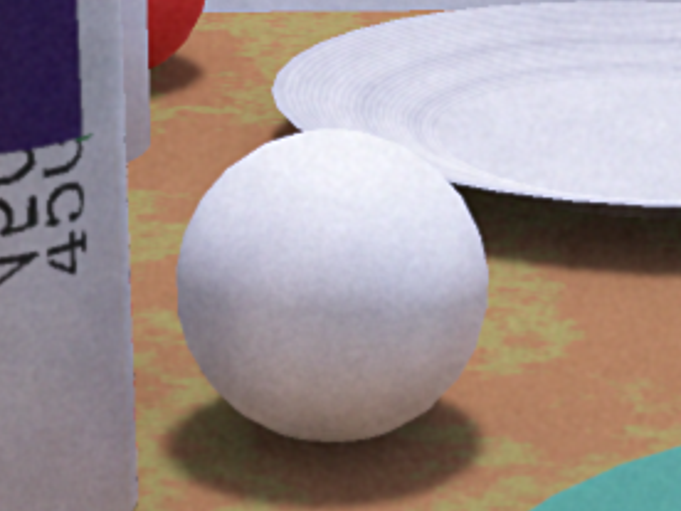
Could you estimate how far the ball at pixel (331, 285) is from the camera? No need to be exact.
Looks like 0.48 metres.
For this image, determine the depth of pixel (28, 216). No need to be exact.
Somewhere near 0.43 metres.
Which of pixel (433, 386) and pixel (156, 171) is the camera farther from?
Pixel (156, 171), by depth.
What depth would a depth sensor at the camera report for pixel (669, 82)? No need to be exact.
Roughly 0.79 metres.
